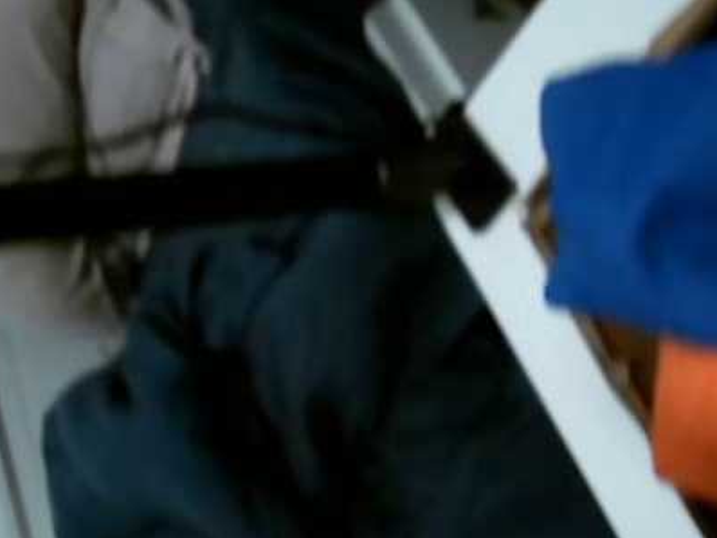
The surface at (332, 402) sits 48.1 centimetres from the camera.
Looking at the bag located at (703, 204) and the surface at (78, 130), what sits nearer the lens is the bag located at (703, 204).
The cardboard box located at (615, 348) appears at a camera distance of 18.3 centimetres.
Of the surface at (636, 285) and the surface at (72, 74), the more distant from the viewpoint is the surface at (72, 74).
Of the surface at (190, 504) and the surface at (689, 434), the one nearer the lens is the surface at (689, 434).
